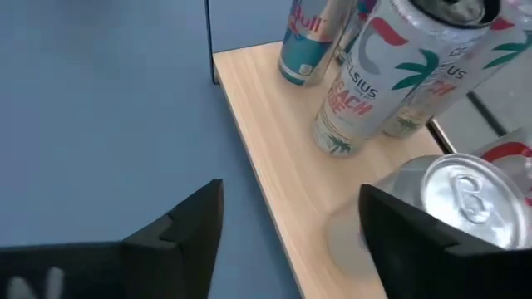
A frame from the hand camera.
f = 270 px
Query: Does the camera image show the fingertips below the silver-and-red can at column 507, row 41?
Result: Yes
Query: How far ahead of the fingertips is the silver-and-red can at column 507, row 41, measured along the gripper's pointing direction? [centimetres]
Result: 7.9 cm
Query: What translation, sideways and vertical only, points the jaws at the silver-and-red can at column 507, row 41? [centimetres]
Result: 13.3 cm right, 6.1 cm up
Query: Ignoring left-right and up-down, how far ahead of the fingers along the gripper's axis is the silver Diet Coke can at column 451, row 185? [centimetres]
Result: 1.8 cm
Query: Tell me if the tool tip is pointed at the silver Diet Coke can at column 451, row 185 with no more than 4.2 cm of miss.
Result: No
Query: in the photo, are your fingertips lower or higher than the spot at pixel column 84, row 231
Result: Higher
